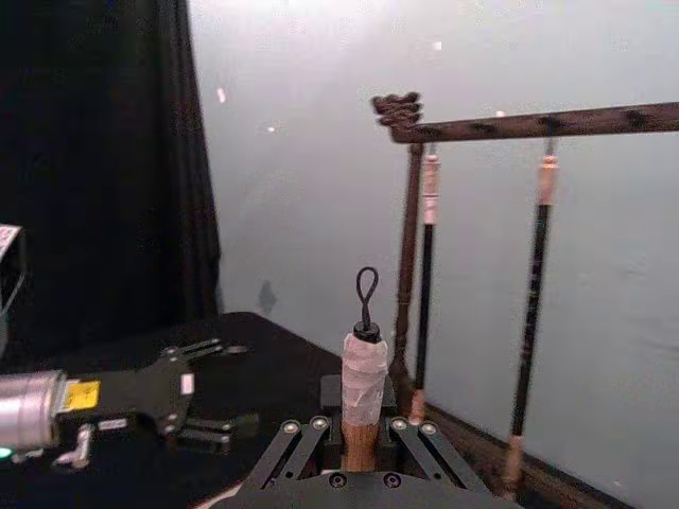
The spot at pixel 258,62 and the spot at pixel 615,240: which one is nearer to the camera? Answer in a sentence. Answer: Comparing the spot at pixel 258,62 with the spot at pixel 615,240, the nearer to the camera is the spot at pixel 615,240.
The spot at pixel 672,299 is how far from the camera? Answer in a sentence. Answer: Relative to the camera, the spot at pixel 672,299 sits at a depth of 34 cm.
What distance separates the spot at pixel 672,299 from the spot at pixel 124,239? Answer in a sentence. Answer: The estimated distance from the spot at pixel 124,239 to the spot at pixel 672,299 is 91 cm.
Would you say the spot at pixel 641,409 lies more than 67 cm from where the camera is? Answer: No
How far apart, point to point, are the spot at pixel 118,355 and the spot at pixel 641,409? Answer in a sentence. Answer: Measured point to point, the spot at pixel 118,355 and the spot at pixel 641,409 are 75 cm apart.
